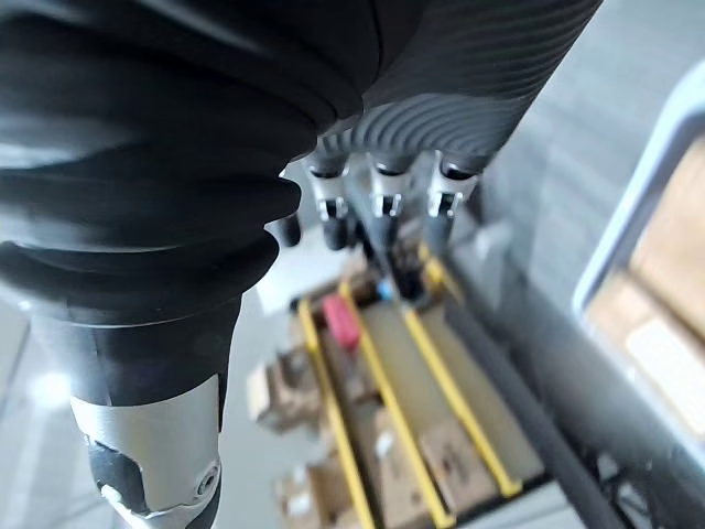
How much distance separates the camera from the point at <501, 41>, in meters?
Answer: 0.061 meters
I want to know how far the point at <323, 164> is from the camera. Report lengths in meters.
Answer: 0.126 meters
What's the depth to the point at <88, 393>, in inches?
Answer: 2.7 inches
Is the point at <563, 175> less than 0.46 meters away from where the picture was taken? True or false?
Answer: false
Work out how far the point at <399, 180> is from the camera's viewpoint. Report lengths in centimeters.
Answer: 14.8 centimeters
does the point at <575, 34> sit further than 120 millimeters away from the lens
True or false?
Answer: false
